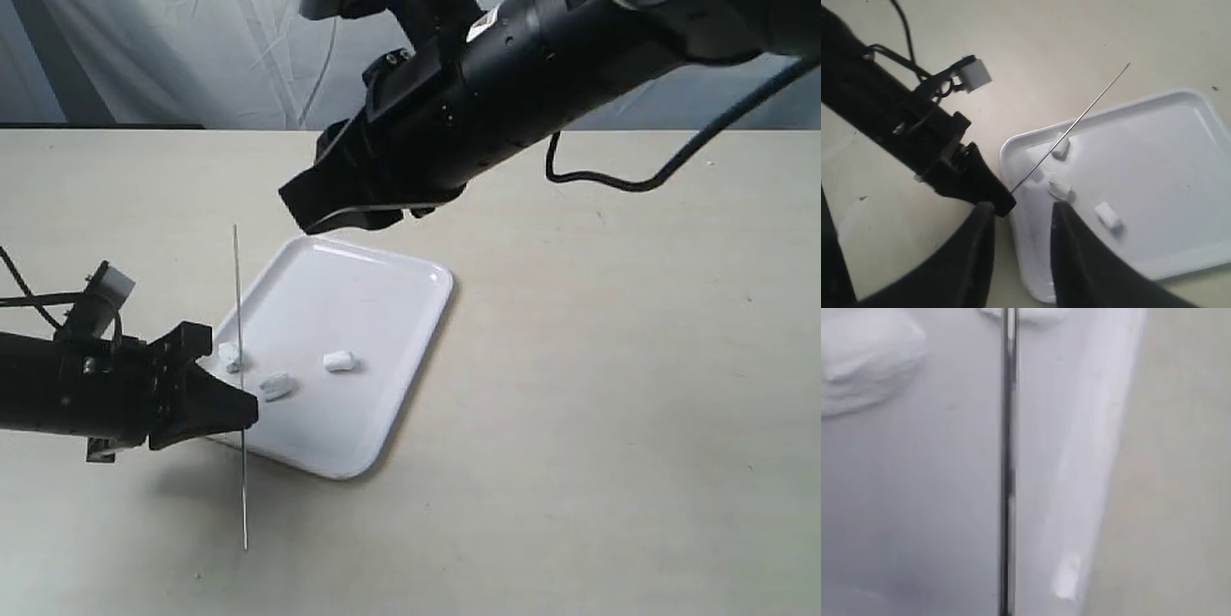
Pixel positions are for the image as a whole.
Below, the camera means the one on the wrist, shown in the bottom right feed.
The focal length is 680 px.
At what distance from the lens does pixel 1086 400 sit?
0.766ft

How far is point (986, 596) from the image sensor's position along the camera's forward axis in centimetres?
19.6

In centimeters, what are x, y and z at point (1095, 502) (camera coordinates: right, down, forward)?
(2.4, 1.4, 23.6)

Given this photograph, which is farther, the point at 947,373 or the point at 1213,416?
the point at 1213,416

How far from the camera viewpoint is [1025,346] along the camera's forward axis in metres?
0.21

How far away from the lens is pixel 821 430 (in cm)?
14.9

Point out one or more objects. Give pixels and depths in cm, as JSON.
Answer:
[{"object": "skewer", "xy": [1008, 400], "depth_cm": 20.1}]

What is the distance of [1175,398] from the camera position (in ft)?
0.97

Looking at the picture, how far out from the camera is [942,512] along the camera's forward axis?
0.591 feet

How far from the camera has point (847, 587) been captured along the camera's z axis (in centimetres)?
15.6

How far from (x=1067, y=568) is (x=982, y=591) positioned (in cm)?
3.9

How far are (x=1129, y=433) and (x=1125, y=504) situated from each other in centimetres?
2.7

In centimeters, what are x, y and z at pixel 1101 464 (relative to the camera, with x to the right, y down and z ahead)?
(2.6, 0.1, 23.9)

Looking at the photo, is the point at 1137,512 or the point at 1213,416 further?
the point at 1213,416

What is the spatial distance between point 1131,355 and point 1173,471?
7.0cm

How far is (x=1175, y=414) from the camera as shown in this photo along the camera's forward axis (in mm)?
295

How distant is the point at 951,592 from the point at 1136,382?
0.12 metres

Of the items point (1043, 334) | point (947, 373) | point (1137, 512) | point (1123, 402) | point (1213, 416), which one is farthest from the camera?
point (1213, 416)
